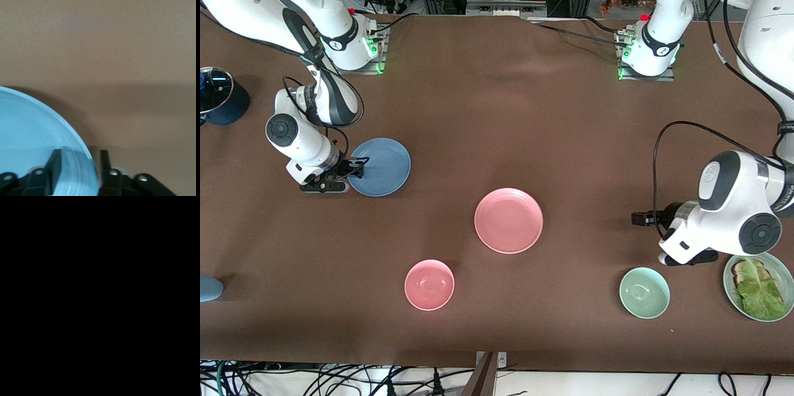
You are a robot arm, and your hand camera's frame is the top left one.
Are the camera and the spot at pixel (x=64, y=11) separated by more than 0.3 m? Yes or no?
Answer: No.
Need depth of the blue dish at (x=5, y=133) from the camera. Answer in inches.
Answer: 6 in.
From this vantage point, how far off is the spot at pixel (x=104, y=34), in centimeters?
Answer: 14 cm.
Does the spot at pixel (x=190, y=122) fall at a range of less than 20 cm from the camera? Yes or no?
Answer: Yes.
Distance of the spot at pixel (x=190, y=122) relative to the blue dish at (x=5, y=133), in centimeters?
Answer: 18 cm.
